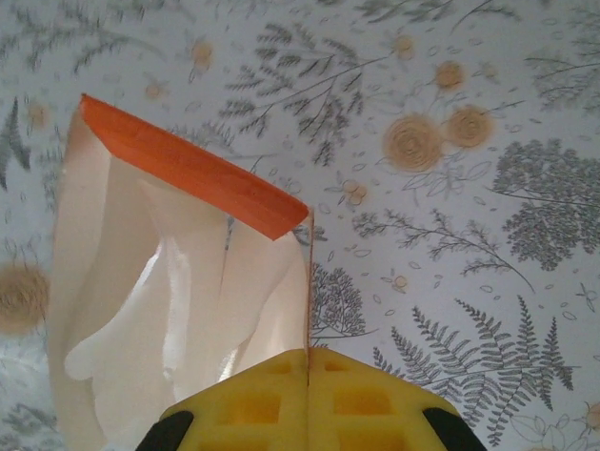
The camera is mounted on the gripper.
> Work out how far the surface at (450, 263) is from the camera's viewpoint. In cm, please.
25.0 cm
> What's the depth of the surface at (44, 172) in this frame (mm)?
246 mm
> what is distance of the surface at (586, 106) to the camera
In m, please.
0.259 m
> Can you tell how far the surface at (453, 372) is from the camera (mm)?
246 mm
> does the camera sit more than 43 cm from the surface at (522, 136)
No
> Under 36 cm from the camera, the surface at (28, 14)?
Yes
